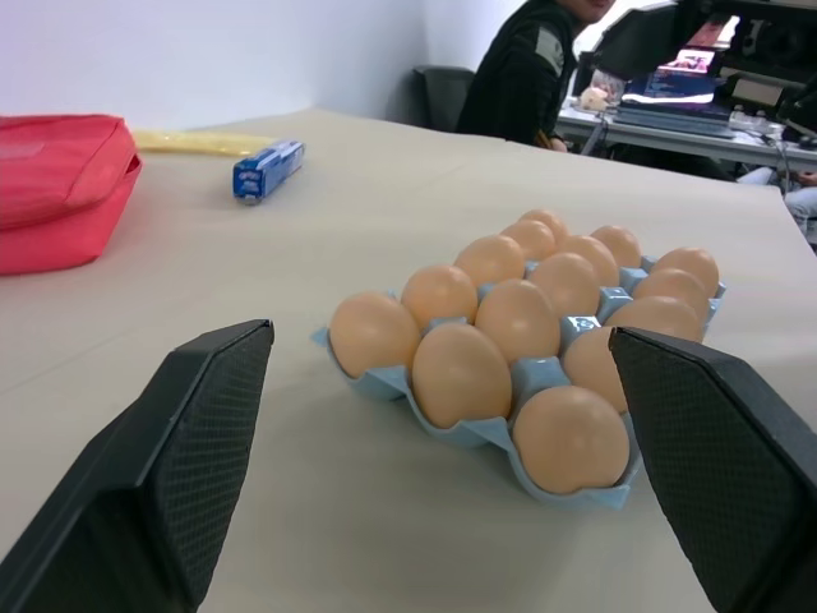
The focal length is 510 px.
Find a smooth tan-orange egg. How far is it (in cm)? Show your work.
Location: (373, 331)
Endpoints: (331, 341), (415, 323)
Size in pixels = √((415 − 331)² + (341 − 323)²) = 86 px
Physical size ≈ 3.5 cm
Depth = focal length × physical size ÷ size in pixels = 510 × 3.5 ÷ 86 = 20.8 cm
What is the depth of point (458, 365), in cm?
18.3
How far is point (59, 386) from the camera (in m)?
0.22
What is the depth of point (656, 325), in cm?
21.5
